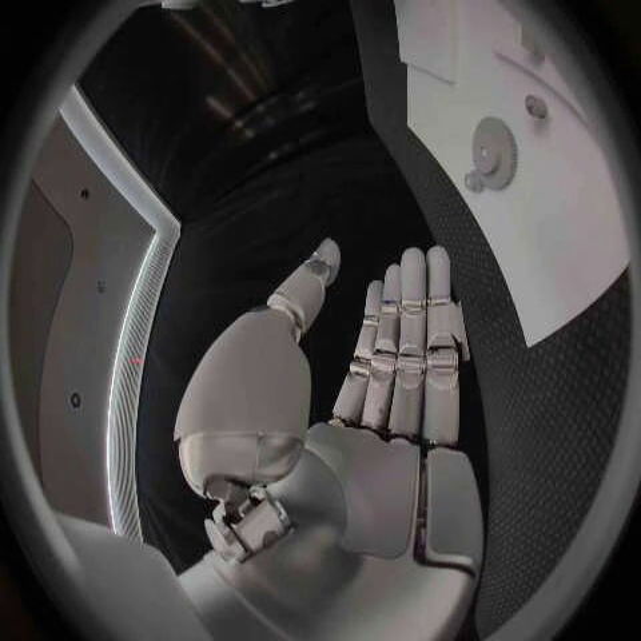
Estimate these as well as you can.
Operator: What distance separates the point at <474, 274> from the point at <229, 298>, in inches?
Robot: Around 36.3 in
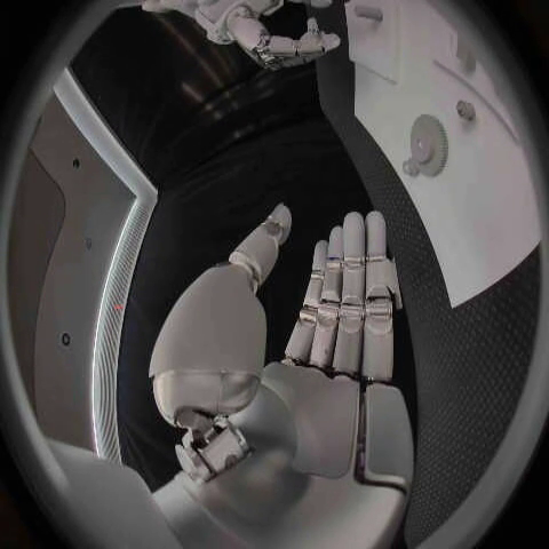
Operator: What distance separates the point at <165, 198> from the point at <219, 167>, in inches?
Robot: Around 24.8 in
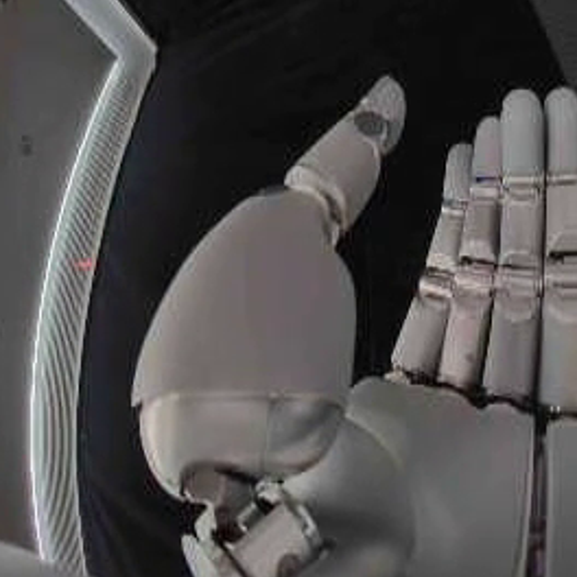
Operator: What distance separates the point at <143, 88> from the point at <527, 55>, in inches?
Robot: Around 68.7 in
